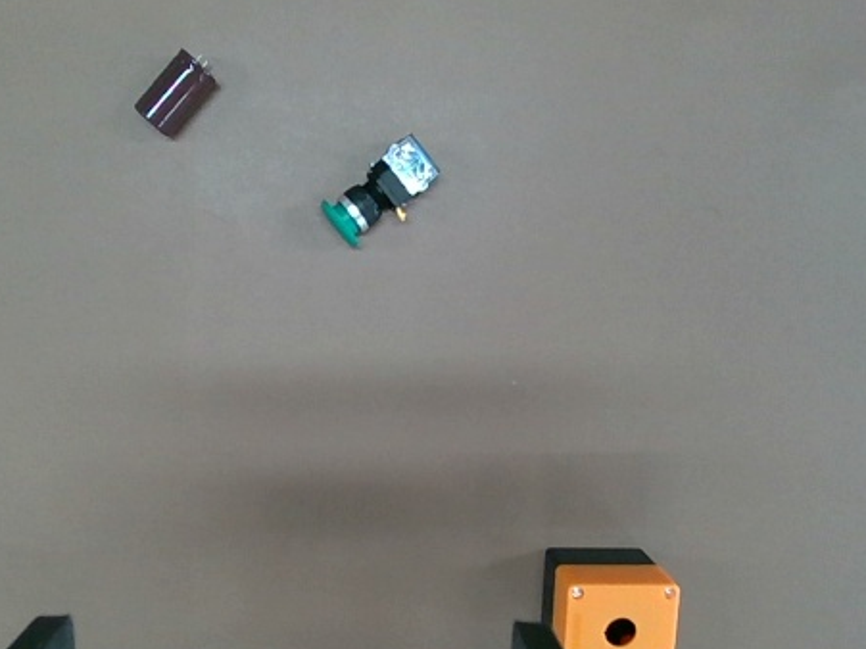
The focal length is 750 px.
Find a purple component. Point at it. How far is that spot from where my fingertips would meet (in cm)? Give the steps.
Where the fingertips would meet: at (299, 636), depth ≈ 16.4 cm
Purple component: at (183, 85), depth ≈ 49.0 cm
Forward = object depth - fingertip depth = 49.0 - 16.4 = 32.6 cm
Right of the fingertips ≈ -9.8 cm
Down from the fingertips ≈ -24.5 cm
Straight-line distance = √(forward² + right² + down²) = √(32.6² + (-9.8)² + (-24.5)²) = 41.9 cm
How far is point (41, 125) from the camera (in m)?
0.516
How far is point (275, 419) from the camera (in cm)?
55.2
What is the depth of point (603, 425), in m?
0.551
